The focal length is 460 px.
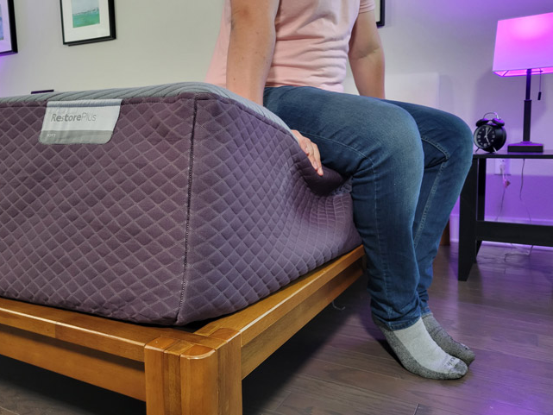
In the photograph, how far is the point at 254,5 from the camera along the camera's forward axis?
842mm

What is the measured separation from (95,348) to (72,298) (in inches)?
3.4

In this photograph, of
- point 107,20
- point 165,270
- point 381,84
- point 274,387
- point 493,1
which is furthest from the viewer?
point 107,20

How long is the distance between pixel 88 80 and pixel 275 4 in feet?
9.11

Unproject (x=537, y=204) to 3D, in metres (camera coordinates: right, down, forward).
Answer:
(1.28, -0.01, 2.30)

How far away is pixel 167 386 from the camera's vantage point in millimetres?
522

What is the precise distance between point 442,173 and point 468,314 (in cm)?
50

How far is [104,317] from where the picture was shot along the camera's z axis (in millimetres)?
619

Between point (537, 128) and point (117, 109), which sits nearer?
point (117, 109)

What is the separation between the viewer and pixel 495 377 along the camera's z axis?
95 cm

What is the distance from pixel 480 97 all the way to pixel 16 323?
7.50 feet

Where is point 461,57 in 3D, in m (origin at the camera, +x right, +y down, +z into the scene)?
(0.92, -0.75, 2.33)

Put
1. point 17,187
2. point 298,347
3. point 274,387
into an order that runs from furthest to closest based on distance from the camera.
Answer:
point 298,347 → point 274,387 → point 17,187

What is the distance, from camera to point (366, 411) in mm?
810

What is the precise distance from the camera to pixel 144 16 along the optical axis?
119 inches

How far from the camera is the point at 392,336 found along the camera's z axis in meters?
0.95

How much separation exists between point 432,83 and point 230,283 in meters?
1.97

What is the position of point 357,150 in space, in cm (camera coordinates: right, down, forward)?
(15, -10, 85)

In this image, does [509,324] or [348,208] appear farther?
[509,324]

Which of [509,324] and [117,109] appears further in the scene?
[509,324]

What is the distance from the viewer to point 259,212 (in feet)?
2.11

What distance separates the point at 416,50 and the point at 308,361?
1921 millimetres

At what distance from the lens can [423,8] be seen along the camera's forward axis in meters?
2.36
